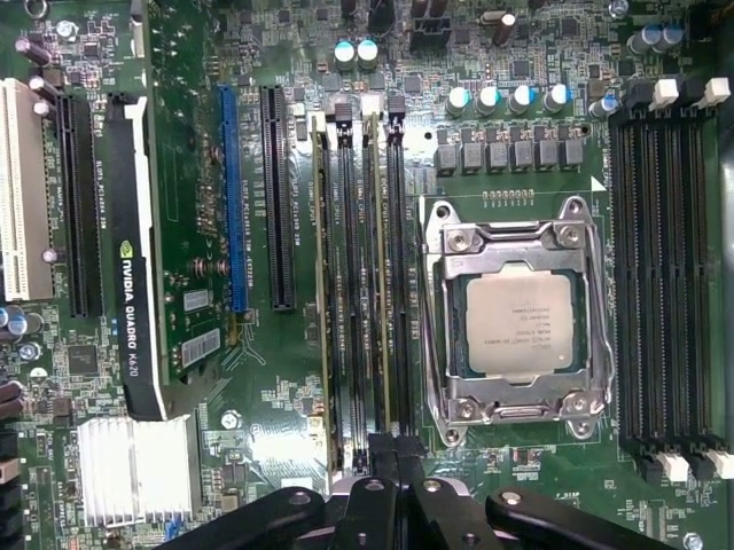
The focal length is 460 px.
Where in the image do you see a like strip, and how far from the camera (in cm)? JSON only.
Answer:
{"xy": [325, 288], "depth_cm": 18.4}

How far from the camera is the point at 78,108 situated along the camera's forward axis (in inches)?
7.08

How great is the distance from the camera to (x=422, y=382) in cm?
18.9

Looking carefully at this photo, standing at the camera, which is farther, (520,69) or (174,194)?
(520,69)

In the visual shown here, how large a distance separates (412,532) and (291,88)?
6.57 inches

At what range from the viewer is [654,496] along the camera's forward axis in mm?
193

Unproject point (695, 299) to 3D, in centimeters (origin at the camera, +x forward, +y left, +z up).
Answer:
(18.8, -13.8, -0.7)

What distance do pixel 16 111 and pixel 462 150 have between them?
175 mm

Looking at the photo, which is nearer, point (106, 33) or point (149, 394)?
point (149, 394)

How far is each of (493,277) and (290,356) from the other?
0.09 metres

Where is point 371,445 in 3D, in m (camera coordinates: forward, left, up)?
(0.145, -0.002, -0.052)

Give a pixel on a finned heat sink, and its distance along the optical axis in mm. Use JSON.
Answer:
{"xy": [133, 463], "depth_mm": 181}

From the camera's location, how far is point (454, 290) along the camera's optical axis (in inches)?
7.30

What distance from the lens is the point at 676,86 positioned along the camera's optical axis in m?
0.17

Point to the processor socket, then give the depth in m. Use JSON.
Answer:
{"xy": [517, 325], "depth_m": 0.184}

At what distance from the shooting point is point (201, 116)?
15.2 cm

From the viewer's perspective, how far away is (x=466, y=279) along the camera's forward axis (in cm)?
18.5

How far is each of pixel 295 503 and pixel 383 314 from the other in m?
0.10

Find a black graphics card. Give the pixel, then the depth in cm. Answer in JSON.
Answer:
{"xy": [133, 252], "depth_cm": 12.0}

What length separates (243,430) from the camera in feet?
0.63
